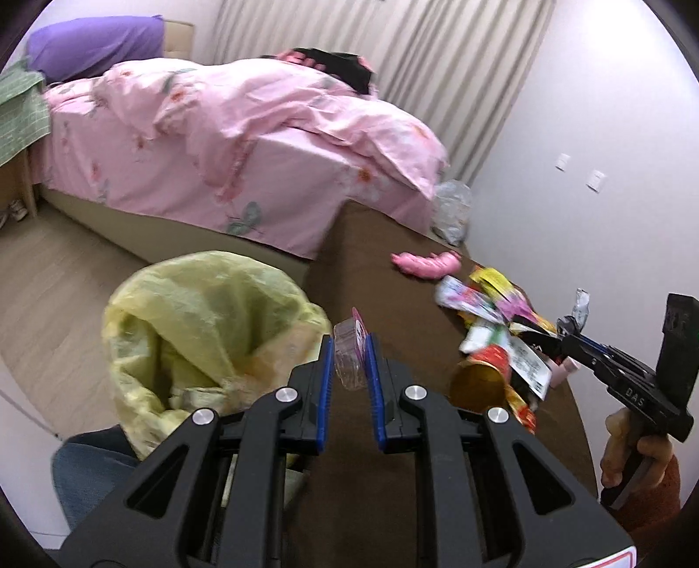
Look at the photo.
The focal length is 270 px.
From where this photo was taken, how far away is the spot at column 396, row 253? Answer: Around 41.9 centimeters.
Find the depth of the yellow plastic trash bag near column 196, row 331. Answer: It's about 24.1 centimeters away.
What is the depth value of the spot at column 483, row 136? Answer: 181.9 centimeters, roughly.
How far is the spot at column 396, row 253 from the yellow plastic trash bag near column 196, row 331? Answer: That's roughly 30.7 centimeters.
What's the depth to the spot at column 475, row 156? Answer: 194.6 centimeters or so.
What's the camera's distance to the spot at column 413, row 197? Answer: 52.0 centimeters from the camera.
